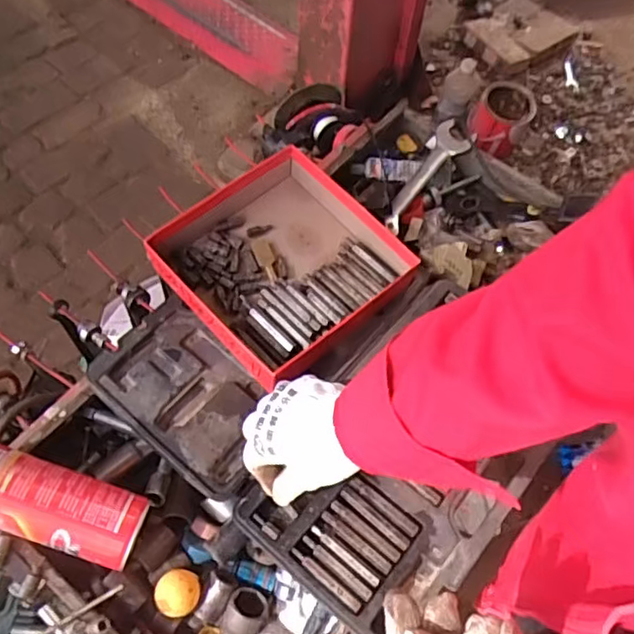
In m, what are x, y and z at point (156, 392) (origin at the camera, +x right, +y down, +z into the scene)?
(-0.157, 0.073, 0.596)

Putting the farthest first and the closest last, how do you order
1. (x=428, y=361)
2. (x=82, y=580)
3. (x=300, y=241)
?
(x=300, y=241) → (x=82, y=580) → (x=428, y=361)

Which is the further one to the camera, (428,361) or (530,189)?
(530,189)

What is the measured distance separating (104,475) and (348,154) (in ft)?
1.561

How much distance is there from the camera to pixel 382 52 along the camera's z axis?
1567 mm

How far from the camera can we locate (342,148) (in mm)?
787

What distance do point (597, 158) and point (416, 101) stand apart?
20.80 inches

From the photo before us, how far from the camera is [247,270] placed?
2.126 feet

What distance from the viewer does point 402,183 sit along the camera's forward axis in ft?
2.626

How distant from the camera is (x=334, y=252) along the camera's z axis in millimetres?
672

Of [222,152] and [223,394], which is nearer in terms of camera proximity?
[223,394]

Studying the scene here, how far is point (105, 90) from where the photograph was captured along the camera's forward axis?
166.4 cm

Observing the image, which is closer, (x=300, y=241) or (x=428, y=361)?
(x=428, y=361)

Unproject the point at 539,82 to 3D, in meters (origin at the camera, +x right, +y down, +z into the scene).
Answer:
(0.651, -0.685, 1.787)

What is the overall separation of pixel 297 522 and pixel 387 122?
520mm

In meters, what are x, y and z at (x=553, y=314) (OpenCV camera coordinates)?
(0.137, -0.002, 0.355)

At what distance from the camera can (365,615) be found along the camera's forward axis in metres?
0.500

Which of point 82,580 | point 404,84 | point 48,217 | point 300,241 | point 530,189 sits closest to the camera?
point 82,580

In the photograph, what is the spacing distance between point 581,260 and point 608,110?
1.717 m

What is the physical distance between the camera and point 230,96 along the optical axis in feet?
5.506

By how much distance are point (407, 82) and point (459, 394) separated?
1.488 meters

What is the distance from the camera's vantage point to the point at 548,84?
1.802 metres

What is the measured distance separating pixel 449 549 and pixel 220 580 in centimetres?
20.4
